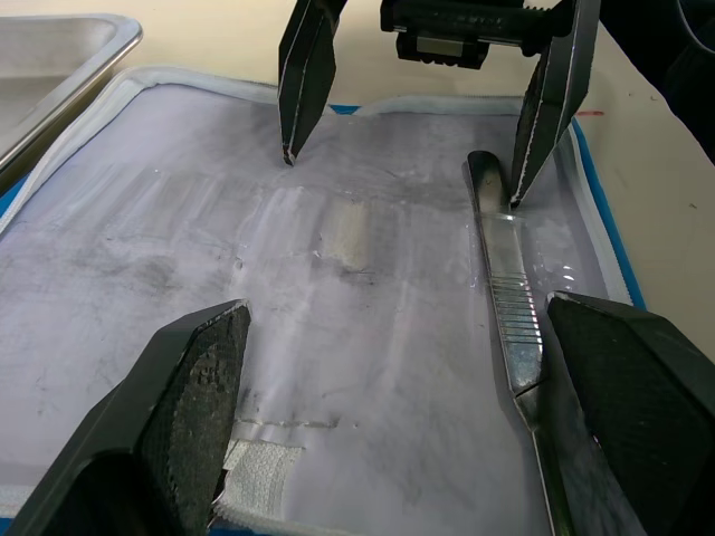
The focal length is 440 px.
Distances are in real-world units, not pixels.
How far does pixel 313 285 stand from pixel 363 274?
0.52 inches

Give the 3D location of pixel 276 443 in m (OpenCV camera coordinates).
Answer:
(-0.016, 0.035, 0.086)

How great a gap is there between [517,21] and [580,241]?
0.274 feet

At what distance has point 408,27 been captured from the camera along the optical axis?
0.162m

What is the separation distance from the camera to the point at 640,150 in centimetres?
14.8

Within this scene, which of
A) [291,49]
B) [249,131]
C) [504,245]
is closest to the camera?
[504,245]

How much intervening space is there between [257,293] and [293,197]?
0.041 metres

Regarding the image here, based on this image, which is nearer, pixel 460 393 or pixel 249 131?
pixel 460 393

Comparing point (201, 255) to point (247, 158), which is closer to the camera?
point (201, 255)

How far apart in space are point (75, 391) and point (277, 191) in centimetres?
7.9

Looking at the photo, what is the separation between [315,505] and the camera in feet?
0.254

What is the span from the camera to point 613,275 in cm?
10.8

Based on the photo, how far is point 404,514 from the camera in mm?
76

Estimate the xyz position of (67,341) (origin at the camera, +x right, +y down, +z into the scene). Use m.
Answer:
(-0.069, 0.018, 0.103)

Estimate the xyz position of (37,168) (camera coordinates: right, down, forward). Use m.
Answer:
(-0.109, -0.034, 0.147)

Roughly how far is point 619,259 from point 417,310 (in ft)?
0.184

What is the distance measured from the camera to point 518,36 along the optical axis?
0.490 feet

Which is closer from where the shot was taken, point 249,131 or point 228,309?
point 228,309

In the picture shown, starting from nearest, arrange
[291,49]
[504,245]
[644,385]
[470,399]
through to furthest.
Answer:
[644,385] < [470,399] < [504,245] < [291,49]

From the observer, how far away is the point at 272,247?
12.2 centimetres

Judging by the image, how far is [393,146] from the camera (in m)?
0.156

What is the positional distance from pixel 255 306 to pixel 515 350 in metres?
0.062

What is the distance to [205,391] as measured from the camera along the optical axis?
0.237 feet
